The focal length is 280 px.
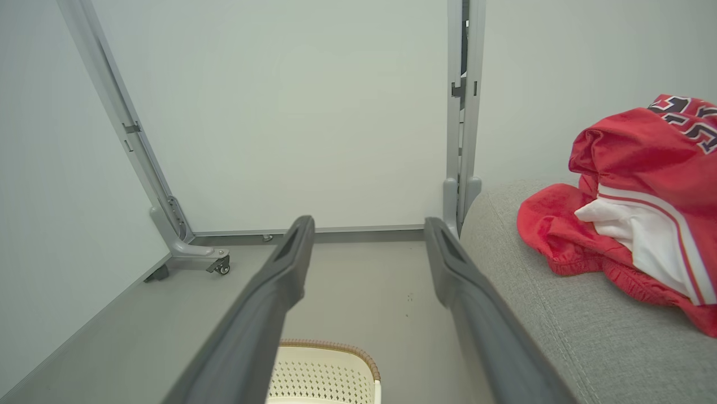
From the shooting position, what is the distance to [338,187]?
2.911 feet

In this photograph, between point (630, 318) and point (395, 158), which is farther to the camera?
point (395, 158)

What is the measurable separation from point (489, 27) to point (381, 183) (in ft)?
1.579

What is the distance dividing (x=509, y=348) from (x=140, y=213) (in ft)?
3.427

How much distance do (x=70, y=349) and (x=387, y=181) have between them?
1023 millimetres

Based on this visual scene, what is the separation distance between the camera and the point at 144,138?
0.889 m

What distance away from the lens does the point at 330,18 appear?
67.9cm

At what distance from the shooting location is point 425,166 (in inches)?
32.18

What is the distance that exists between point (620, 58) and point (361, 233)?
86.5 centimetres

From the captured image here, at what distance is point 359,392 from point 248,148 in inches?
28.39

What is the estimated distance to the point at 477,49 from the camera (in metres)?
0.667

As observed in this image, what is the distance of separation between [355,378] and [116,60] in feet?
3.491

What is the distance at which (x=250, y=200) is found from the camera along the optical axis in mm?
954

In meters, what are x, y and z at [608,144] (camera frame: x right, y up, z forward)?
(0.254, 0.058, 0.272)

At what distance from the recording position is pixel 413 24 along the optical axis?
663mm

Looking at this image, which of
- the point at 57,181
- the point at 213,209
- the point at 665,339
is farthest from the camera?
the point at 213,209

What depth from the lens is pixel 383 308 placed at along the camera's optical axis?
2.352 ft

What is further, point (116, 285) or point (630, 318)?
point (116, 285)

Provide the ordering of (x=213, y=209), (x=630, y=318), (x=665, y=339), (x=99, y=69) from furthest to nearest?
(x=213, y=209) > (x=99, y=69) > (x=630, y=318) > (x=665, y=339)

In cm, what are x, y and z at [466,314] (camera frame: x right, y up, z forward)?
(2.9, -3.0, 7.4)

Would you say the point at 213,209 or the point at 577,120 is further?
the point at 213,209

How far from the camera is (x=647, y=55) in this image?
61.1 centimetres

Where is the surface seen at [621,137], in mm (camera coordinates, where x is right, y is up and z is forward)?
(258, 63, 262)
